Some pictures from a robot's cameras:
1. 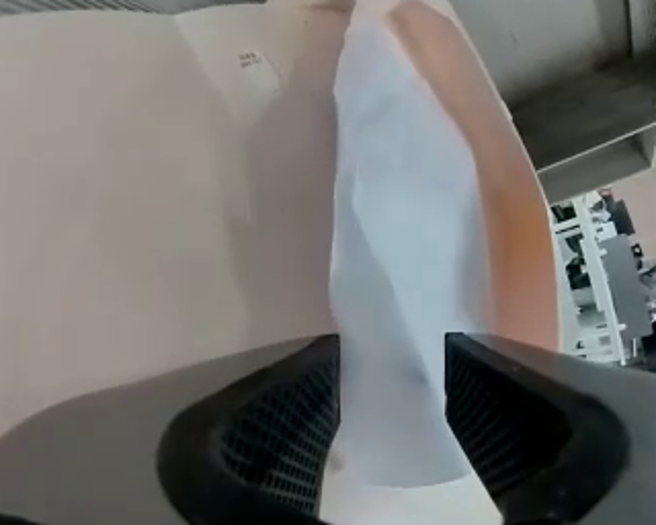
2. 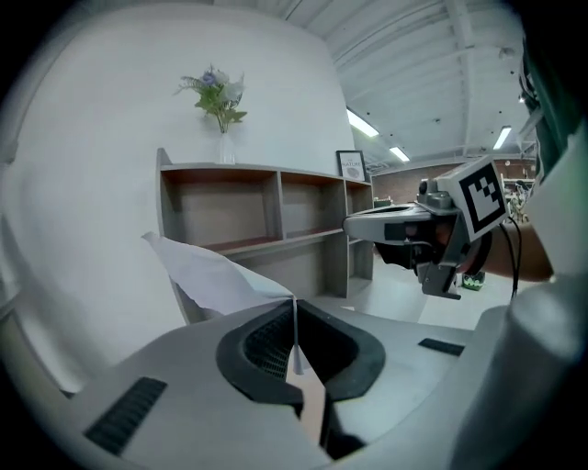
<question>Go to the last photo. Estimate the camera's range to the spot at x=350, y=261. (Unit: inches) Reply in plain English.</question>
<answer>The spot at x=350, y=261 sits about 33.6in away.</answer>
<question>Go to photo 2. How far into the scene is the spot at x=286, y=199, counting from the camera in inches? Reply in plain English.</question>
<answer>Around 23.0in.</answer>
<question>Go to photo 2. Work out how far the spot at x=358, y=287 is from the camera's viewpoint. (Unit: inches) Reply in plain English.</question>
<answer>I'd say 28.0in.</answer>
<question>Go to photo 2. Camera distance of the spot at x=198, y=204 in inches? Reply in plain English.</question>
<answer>It's about 15.9in away.</answer>
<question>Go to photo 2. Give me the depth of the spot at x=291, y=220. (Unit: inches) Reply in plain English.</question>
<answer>24.0in or so.</answer>
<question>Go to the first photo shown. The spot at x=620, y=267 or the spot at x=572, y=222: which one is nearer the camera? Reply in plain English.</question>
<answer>The nearer one is the spot at x=620, y=267.</answer>
